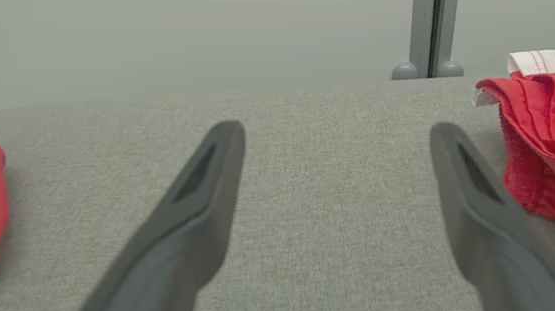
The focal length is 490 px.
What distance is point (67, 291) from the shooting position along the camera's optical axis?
0.26 meters

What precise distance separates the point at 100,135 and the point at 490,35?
1.823ft

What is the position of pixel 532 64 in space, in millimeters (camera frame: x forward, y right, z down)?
(275, 156, -55)

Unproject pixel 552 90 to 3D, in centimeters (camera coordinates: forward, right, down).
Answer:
(24.8, 15.1, -3.5)

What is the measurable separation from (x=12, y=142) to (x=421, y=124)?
12.21 inches

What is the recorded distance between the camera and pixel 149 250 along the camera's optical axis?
0.257 ft

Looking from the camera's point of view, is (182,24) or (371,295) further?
(182,24)

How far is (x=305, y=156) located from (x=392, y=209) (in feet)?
0.25

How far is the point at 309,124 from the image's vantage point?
36.6cm

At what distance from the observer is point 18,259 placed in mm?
282

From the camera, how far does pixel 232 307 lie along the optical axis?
0.776 ft

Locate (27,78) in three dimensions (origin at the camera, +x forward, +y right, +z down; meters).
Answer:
(0.766, -0.368, -0.117)

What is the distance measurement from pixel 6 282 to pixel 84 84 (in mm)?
547

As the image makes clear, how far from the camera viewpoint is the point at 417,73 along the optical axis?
0.72 metres

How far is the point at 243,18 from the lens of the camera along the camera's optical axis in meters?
0.69

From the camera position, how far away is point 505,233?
0.07 meters

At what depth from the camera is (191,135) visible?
0.37 meters

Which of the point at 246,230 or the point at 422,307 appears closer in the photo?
the point at 422,307

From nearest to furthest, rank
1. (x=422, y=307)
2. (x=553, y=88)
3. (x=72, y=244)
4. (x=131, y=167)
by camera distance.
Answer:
1. (x=422, y=307)
2. (x=553, y=88)
3. (x=72, y=244)
4. (x=131, y=167)

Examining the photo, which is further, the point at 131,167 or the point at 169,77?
the point at 169,77

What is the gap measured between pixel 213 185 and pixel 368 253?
0.18m

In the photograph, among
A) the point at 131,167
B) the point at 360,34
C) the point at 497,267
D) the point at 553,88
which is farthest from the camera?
the point at 360,34

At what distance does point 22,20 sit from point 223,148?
0.73 meters
